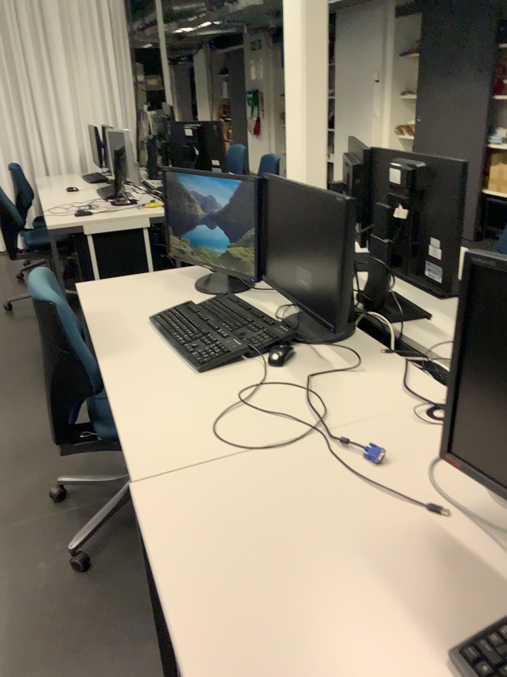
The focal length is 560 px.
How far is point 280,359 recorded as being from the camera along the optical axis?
1.57 m

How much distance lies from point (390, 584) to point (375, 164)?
4.54 feet

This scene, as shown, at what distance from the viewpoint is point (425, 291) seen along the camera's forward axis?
6.33 ft

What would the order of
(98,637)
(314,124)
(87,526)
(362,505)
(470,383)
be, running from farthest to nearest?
(314,124) → (87,526) → (98,637) → (362,505) → (470,383)

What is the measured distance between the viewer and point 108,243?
12.2 ft

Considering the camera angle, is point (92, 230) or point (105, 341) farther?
point (92, 230)

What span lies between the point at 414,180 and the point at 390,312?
1.39 feet

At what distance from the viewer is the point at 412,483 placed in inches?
42.4

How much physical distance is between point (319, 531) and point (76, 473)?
5.04 ft

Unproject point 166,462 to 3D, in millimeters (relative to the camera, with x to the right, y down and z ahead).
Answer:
(-180, 275, 1168)

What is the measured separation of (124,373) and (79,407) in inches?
17.3

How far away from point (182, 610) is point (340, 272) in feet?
2.90

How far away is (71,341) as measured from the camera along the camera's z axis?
5.47 feet

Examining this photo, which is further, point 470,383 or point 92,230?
point 92,230

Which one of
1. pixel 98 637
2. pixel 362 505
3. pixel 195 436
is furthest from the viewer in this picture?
pixel 98 637

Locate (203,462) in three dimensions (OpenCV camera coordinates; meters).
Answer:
(-0.10, 0.27, 1.17)

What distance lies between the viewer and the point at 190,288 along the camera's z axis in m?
2.16

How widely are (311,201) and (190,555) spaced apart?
100cm

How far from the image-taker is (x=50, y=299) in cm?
176

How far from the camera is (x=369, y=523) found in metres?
0.99

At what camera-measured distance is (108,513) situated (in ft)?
6.68

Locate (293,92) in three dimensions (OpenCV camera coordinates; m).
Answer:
(0.25, -1.45, 3.40)
